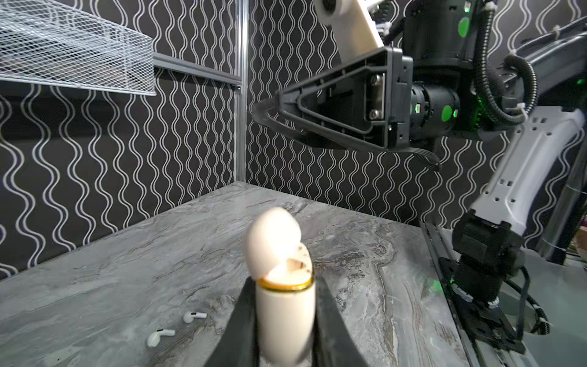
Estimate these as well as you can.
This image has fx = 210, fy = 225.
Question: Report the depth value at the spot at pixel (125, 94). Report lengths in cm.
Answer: roughly 51.4 cm

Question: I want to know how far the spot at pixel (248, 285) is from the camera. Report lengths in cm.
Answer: roughly 7.7 cm

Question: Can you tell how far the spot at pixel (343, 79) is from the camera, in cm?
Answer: roughly 13.5 cm

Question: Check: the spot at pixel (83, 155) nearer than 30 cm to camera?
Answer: no

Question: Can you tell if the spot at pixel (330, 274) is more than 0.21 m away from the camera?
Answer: yes

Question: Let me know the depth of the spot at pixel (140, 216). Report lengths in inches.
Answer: roughly 23.0 in

